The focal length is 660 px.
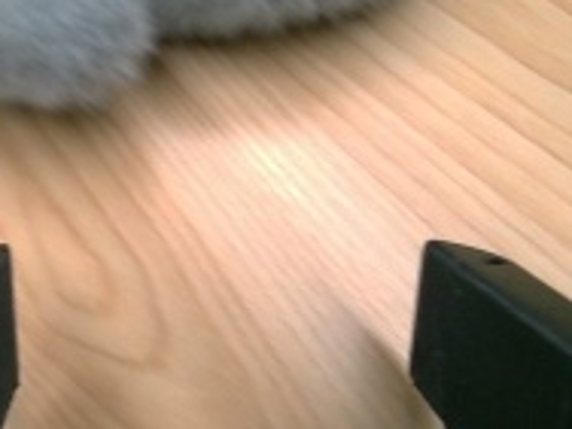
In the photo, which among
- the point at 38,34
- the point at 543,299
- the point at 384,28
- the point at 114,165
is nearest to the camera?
the point at 543,299

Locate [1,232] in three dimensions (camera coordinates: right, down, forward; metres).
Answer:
(-0.054, 0.003, 0.120)

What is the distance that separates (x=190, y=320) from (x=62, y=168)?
4.1 centimetres

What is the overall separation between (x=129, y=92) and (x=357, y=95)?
48mm

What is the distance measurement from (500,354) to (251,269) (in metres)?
0.05

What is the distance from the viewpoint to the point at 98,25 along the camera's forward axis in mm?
112

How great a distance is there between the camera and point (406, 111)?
14.2 centimetres

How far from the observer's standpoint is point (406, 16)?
15.5 cm

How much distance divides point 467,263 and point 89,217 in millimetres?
70

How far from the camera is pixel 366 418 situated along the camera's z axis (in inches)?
4.35

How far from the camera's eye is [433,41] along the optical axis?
0.15 meters

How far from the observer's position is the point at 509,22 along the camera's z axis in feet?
0.51

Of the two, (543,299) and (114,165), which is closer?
(543,299)

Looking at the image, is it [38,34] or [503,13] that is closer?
[38,34]

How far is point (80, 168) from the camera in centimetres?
12.8

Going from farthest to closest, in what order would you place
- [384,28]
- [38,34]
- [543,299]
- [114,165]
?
[384,28] > [114,165] > [38,34] > [543,299]

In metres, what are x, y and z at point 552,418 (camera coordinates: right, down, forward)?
(0.026, 0.020, 0.070)

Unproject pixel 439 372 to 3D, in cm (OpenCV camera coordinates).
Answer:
(1.9, 2.1, 9.0)

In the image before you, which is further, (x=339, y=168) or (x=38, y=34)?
(x=339, y=168)

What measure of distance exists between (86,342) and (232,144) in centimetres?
4.9

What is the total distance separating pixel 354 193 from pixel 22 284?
65mm

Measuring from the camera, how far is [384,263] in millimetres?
124

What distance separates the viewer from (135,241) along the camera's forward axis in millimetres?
122
